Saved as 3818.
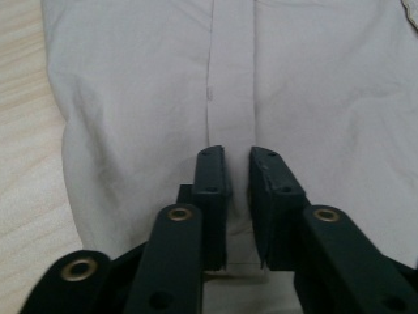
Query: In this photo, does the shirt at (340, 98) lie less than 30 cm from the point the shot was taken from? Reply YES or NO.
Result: YES
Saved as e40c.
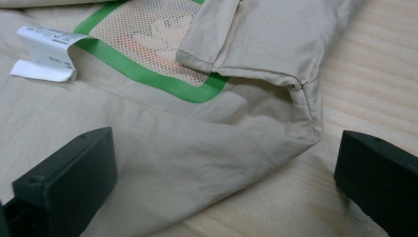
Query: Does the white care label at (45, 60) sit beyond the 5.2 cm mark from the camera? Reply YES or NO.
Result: YES
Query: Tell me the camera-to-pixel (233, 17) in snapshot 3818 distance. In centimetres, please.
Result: 14.3 cm or so.
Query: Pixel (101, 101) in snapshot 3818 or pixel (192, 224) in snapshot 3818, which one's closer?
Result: It looks like pixel (192, 224) in snapshot 3818 is nearer.
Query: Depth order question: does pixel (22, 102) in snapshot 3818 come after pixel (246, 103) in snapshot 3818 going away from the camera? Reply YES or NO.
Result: YES
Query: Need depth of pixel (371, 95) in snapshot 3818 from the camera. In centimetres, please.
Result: Looks like 12.5 cm.
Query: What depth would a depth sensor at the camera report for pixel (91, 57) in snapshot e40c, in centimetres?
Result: About 12.1 cm.
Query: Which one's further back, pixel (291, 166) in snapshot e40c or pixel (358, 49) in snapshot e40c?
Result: The farther one is pixel (358, 49) in snapshot e40c.
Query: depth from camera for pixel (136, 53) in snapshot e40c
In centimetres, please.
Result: Approximately 12.6 cm.
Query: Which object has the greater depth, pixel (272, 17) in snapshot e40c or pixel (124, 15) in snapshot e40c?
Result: Pixel (124, 15) in snapshot e40c, it's more distant.
